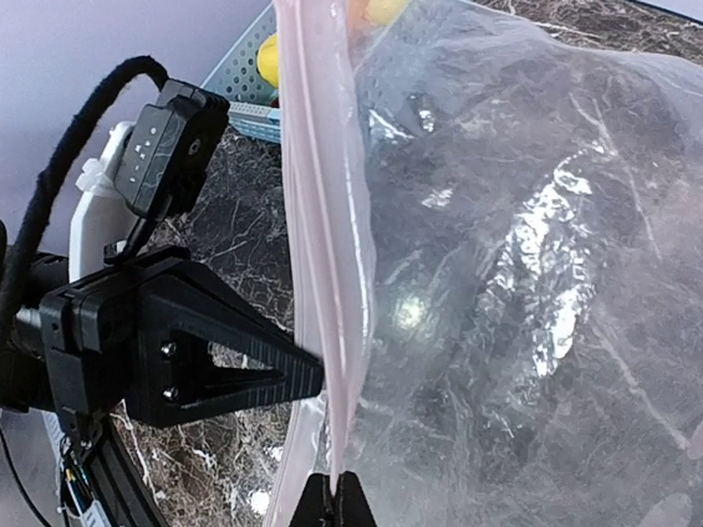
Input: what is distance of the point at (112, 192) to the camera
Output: 14.8 centimeters
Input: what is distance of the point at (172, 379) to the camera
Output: 15.7 centimeters
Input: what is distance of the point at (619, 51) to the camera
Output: 31.5 centimeters
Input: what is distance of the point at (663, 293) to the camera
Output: 23.3 centimeters
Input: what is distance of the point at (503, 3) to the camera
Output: 40.1 centimeters
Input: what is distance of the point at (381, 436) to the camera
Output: 28.1 centimeters
